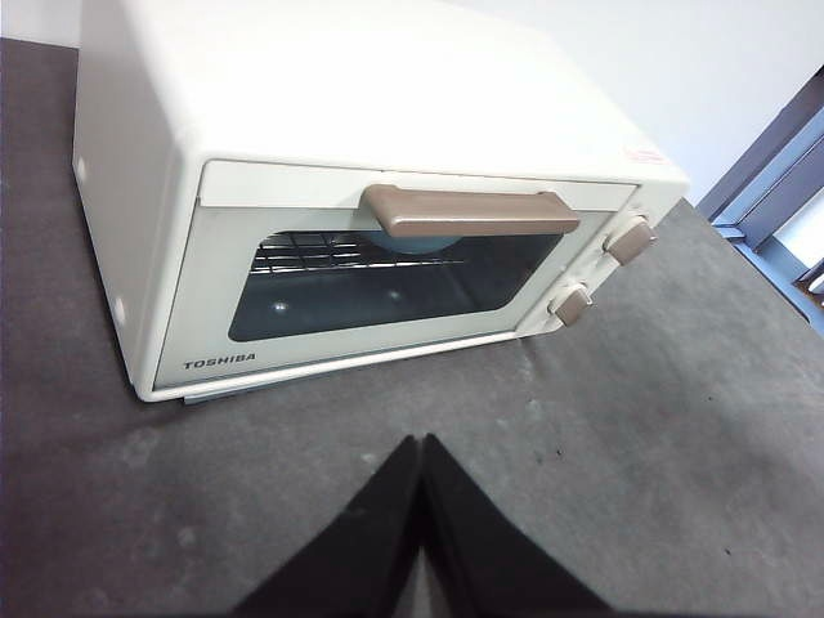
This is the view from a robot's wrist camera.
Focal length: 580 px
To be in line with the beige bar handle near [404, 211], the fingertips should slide 9 mm to the left.
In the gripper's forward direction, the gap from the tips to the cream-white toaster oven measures 160 mm.
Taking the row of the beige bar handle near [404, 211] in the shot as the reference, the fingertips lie below it.
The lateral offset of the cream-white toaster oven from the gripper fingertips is 43 mm to the left.
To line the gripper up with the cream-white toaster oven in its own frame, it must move 31 mm up.
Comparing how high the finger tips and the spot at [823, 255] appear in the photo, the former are lower.
